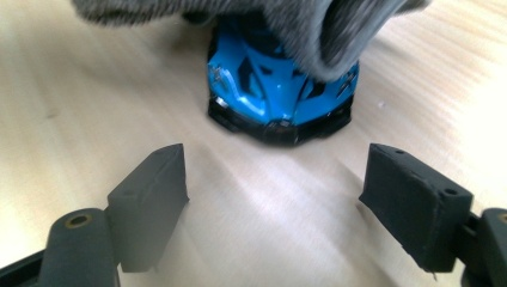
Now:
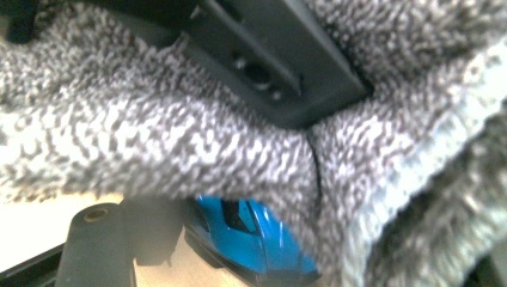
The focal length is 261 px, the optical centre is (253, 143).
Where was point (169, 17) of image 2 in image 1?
out of view
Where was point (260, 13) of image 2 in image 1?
out of view
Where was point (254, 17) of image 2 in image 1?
out of view
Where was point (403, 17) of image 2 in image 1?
out of view
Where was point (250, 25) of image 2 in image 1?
out of view
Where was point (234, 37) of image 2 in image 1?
out of view
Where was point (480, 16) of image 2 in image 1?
out of view
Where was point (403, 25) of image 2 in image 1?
out of view
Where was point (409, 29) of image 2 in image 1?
out of view
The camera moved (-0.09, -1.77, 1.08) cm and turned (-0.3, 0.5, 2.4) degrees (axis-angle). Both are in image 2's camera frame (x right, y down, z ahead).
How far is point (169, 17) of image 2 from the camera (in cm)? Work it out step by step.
Same point in image 1: out of view, so can't triangulate
Estimated depth ≈ 4.1 cm
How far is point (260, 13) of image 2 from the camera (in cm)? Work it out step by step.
Same point in image 1: out of view, so can't triangulate
Estimated depth ≈ 4.5 cm
